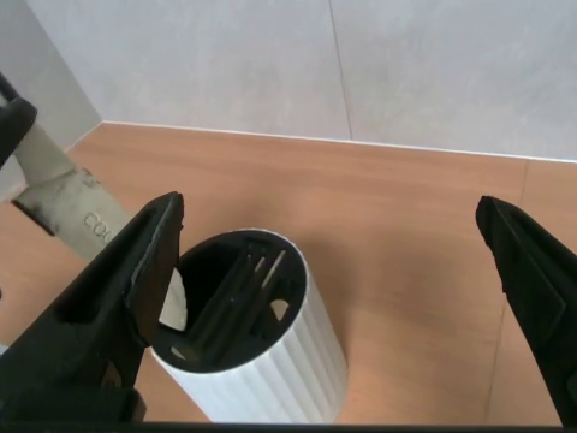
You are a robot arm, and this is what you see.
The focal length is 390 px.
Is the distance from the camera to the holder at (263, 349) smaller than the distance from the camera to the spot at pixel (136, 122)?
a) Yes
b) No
a) Yes
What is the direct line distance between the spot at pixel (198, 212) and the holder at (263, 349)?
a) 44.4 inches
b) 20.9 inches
b) 20.9 inches
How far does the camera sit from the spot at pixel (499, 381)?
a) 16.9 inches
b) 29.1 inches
a) 16.9 inches
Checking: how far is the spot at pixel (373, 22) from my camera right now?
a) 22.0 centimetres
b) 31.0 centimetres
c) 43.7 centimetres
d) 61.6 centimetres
d) 61.6 centimetres
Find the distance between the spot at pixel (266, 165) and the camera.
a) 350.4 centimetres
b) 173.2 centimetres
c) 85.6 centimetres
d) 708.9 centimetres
c) 85.6 centimetres
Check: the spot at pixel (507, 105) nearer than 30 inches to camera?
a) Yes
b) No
a) Yes
